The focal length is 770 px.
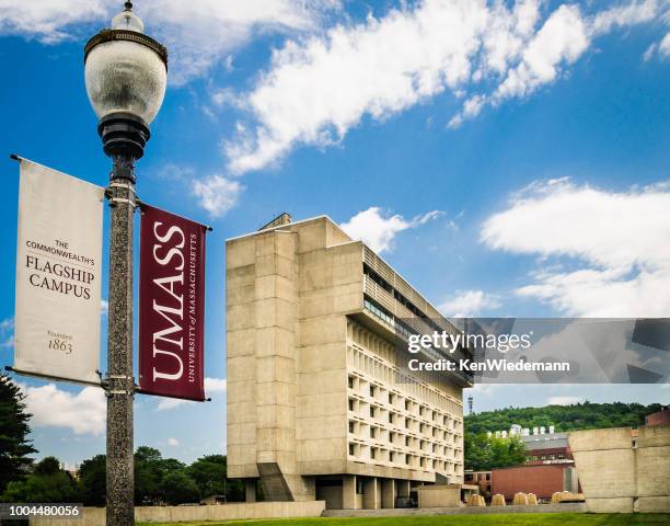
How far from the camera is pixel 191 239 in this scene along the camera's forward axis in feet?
79.1

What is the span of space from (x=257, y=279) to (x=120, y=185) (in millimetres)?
53991

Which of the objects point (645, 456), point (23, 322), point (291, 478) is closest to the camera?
point (23, 322)

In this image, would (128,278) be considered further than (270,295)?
No

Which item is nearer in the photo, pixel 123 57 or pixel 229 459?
pixel 123 57

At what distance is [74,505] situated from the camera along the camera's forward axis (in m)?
24.5

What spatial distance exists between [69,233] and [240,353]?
57017 mm

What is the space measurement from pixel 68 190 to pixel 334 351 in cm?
5534

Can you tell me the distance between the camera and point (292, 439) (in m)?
74.4

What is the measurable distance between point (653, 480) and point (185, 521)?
34.2m

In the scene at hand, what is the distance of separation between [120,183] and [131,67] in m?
3.37

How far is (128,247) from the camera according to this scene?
2225 centimetres

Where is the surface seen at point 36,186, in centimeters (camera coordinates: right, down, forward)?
(-791, -202, 2030)

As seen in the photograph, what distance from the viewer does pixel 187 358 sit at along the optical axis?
925 inches

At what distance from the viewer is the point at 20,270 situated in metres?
19.5

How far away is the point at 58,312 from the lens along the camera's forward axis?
66.5ft

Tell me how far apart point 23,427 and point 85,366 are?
5935 centimetres

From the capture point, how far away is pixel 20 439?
72.6m

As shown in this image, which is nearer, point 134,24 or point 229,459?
point 134,24

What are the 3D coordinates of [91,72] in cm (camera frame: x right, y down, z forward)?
(-712, -555, 2236)

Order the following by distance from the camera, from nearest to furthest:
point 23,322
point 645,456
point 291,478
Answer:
point 23,322, point 645,456, point 291,478

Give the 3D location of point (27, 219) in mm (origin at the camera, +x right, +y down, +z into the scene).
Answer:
(-7976, -1123, 19875)

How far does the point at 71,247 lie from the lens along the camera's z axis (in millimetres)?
20859
